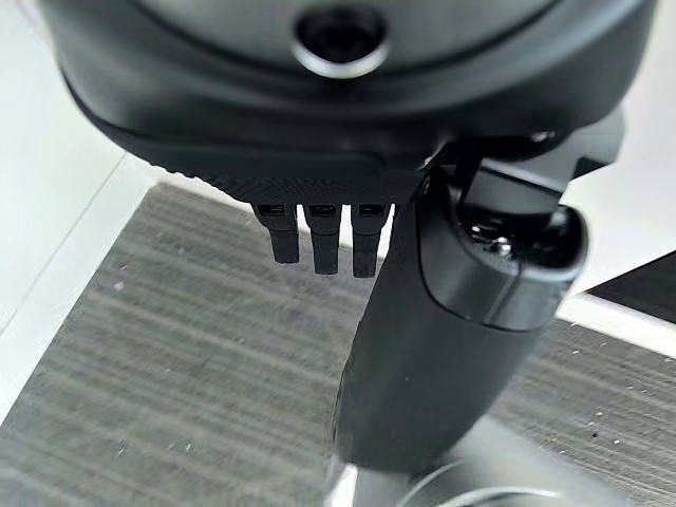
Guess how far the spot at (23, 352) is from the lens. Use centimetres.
50.7
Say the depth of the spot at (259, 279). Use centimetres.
61.0
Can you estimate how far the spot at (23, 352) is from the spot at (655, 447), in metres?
1.092
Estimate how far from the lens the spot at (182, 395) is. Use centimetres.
53.3
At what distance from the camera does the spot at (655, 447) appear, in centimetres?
55.6
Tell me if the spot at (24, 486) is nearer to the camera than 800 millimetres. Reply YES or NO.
YES
